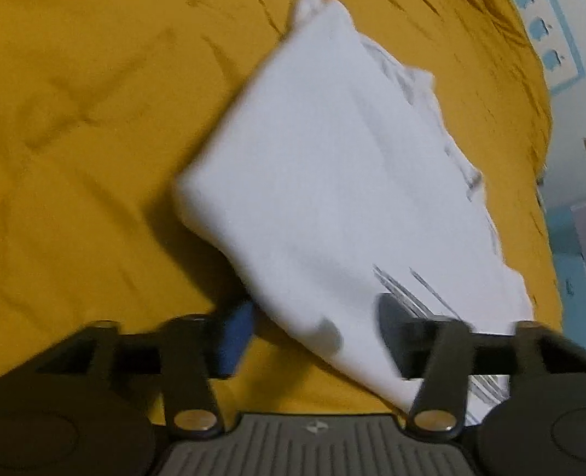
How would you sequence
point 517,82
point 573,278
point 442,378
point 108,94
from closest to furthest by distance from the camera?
point 442,378 < point 108,94 < point 517,82 < point 573,278

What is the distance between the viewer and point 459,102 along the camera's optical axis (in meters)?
0.600

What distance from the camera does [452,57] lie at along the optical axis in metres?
0.700

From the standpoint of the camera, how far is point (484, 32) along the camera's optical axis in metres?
1.230

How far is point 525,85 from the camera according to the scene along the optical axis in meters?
1.360

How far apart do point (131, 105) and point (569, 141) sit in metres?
2.353

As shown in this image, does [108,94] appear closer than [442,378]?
No

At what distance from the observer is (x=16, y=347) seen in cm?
8.1

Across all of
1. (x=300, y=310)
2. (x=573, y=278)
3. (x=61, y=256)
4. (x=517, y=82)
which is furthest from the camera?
(x=573, y=278)

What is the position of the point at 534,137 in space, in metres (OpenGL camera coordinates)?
(0.967, 0.391, -1.401)

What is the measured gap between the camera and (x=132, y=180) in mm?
127

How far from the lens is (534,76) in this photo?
1.414m

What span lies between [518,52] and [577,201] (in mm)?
1230

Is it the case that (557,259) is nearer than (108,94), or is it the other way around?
(108,94)

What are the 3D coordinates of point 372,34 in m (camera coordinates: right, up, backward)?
(0.075, 0.195, -0.355)

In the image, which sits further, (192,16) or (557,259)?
(557,259)

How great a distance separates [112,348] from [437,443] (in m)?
0.069

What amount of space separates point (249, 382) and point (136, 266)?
0.188 ft

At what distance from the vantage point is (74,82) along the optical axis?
11.0cm

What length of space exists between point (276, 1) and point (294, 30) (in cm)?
2.4

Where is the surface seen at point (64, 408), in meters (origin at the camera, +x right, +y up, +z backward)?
(-0.040, -0.030, -0.059)

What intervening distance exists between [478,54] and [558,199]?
1448 millimetres

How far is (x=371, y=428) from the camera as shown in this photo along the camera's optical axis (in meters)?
0.062
